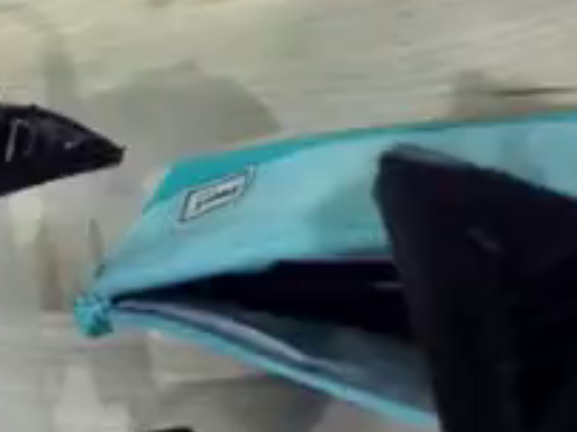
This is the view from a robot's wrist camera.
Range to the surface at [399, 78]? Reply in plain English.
Close to 41.4 cm.

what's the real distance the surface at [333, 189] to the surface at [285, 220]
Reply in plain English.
~2.0 cm

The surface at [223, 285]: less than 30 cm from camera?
no

